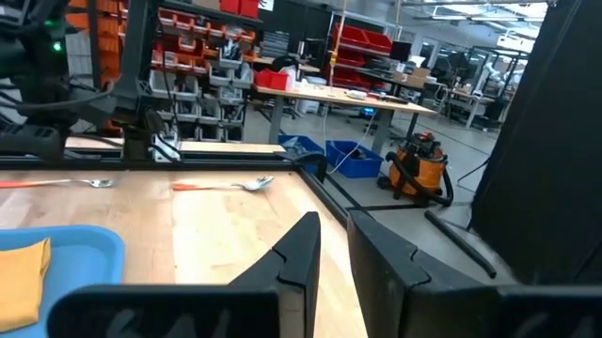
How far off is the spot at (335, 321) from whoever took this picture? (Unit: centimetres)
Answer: 37 centimetres
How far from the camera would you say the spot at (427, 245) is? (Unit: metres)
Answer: 2.12 metres
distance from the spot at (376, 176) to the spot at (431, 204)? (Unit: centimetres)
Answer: 56 centimetres
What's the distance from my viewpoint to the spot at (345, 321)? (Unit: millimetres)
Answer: 375 millimetres
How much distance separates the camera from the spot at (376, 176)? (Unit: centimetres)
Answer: 299 centimetres
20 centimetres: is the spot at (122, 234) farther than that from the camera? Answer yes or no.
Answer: Yes
